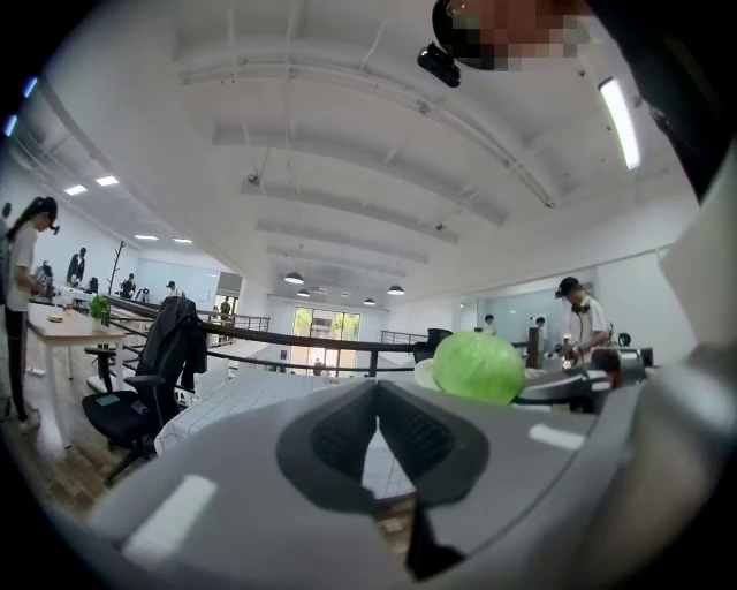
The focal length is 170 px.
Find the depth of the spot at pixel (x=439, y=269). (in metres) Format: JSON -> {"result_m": 5.134}
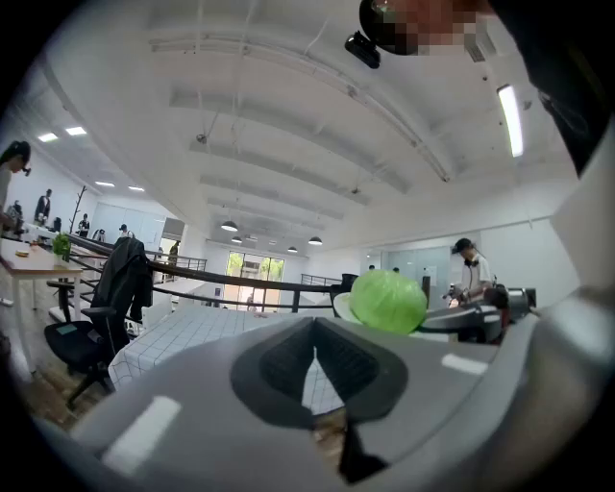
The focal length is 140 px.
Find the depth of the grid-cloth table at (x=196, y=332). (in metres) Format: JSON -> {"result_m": 0.556}
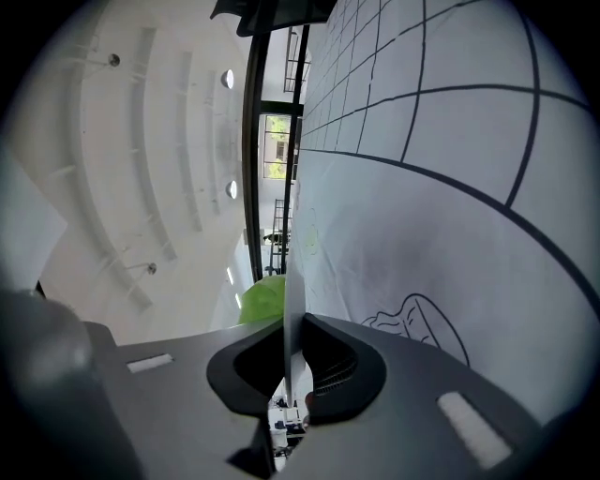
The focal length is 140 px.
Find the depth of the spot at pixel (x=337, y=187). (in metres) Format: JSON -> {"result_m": 0.181}
